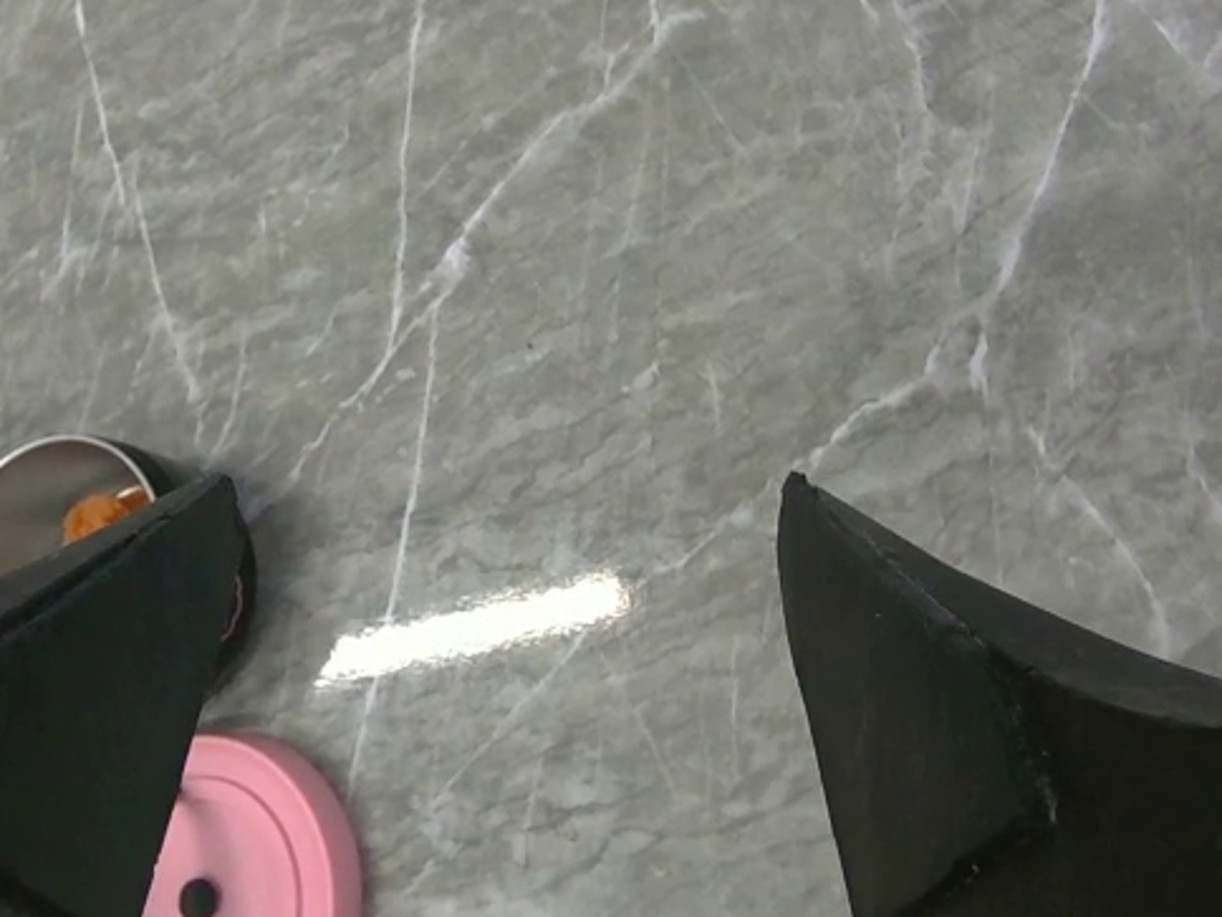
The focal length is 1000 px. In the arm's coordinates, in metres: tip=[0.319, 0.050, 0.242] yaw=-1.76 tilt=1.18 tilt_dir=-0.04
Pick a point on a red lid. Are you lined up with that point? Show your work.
Red lid: at (251, 910)
Where the gripper would land, going straight down: (750, 601)
Error right in the picture: about -0.191 m
Error up in the picture: about -0.113 m
Picture right, in the arm's axes = (cos(yaw), sin(yaw)) = (cos(-1.76), sin(-1.76)) = (-0.188, -0.982)
Picture up, in the arm's axes = (-sin(yaw), cos(yaw)) = (0.982, -0.188)
Move = error right * picture right + error up * picture up = -0.191 * (-0.188, -0.982) + (-0.113) * (0.982, -0.188) = (-0.075, 0.209) m
Target = tip + move = (0.319, 0.050) + (-0.075, 0.209) = (0.244, 0.259) m
Length of the move = sqrt((-0.075)^2 + 0.209^2) = 0.222 m
Lined up (within 0.02 m)? 0.222 >= 0.02, so no
